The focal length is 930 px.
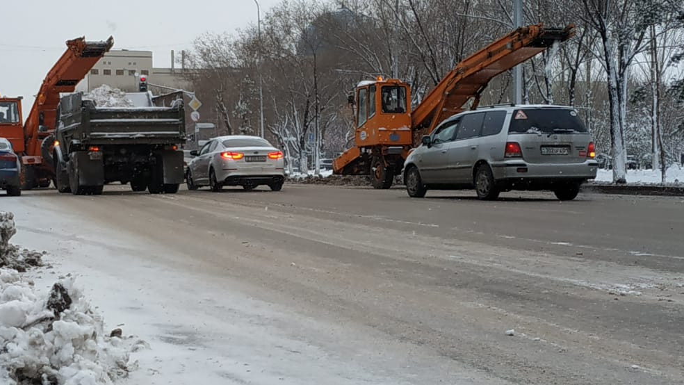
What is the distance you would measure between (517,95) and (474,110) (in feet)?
36.0

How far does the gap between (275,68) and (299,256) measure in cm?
4821

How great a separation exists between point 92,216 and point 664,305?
10.8m

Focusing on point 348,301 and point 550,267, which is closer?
point 348,301

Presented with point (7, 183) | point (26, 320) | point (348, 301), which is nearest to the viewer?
point (26, 320)

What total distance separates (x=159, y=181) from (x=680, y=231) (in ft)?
49.4

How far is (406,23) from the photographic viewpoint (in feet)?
137

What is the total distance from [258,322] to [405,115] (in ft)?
70.7

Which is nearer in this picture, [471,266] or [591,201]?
[471,266]

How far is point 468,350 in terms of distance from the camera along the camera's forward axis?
5.16 metres

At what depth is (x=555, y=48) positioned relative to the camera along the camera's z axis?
4467 centimetres

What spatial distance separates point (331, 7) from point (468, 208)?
37.0 meters

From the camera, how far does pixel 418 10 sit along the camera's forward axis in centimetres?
4147

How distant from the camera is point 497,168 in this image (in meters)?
18.2

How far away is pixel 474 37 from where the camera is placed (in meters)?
40.8

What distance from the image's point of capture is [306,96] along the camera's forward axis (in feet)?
181

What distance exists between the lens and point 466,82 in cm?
2502

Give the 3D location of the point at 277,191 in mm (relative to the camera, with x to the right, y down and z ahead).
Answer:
(-1743, -28, 24901)

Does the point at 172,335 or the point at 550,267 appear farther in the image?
the point at 550,267

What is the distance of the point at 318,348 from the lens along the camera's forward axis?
5219 mm

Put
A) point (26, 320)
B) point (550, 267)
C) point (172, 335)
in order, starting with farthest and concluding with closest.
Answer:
point (550, 267)
point (172, 335)
point (26, 320)

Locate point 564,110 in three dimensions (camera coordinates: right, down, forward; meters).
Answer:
(4.43, -1.64, 18.63)

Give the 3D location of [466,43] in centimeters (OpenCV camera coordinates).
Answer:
(540, -645, 4045)
